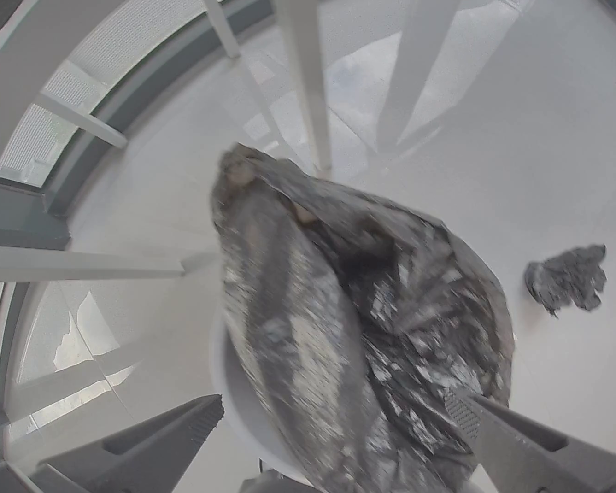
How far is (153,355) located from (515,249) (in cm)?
75.0

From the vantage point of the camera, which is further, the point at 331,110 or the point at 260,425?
the point at 331,110

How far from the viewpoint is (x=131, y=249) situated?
0.455m

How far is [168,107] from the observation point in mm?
484

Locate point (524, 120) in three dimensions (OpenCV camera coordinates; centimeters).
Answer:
(45.8, -29.4, 37.1)

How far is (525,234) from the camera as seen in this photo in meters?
0.350

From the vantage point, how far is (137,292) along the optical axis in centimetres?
44.3

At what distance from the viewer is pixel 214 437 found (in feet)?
1.269

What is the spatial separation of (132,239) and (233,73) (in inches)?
16.50

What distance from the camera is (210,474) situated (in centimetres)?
37.7

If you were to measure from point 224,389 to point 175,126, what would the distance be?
21.14 inches

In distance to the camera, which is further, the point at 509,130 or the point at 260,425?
the point at 509,130

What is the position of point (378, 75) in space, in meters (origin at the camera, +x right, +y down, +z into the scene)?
(0.135, -0.351, 0.424)

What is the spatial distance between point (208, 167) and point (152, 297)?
282 mm

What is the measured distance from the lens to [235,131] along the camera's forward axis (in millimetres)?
448

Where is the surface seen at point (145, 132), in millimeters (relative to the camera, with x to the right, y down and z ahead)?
(-383, -276, 486)

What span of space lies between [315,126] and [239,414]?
0.310 meters

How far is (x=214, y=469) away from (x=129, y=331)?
1.185 feet

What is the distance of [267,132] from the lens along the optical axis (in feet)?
1.437

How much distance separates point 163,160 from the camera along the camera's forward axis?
0.467 metres

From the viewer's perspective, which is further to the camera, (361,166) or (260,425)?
(361,166)
